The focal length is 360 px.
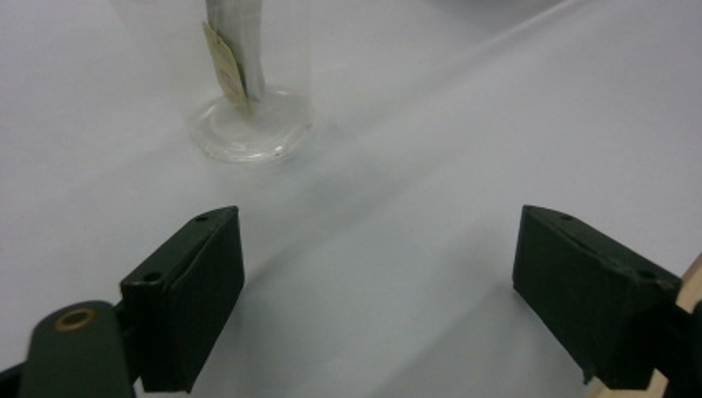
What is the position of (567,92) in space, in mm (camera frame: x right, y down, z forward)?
(99, -48, 161)

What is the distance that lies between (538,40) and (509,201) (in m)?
0.112

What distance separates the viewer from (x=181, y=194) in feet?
0.414

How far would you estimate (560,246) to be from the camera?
2.97 inches

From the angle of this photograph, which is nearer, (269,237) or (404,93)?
(269,237)

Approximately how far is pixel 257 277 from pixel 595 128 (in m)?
0.145

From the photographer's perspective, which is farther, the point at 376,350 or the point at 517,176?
the point at 517,176

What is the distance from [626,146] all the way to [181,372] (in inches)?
6.64

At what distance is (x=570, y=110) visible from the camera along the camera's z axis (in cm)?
15.4

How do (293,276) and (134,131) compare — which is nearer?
(293,276)

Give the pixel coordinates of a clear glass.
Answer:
(249, 125)

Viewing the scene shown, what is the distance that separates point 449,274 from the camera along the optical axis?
10.9 centimetres

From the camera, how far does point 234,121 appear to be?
5.79 inches

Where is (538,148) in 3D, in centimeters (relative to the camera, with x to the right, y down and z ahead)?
(7.5, -2.0, 14.0)

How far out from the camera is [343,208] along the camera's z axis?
123 mm

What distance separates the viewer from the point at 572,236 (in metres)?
0.074

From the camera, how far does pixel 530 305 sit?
0.096m

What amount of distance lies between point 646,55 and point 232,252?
21.7cm
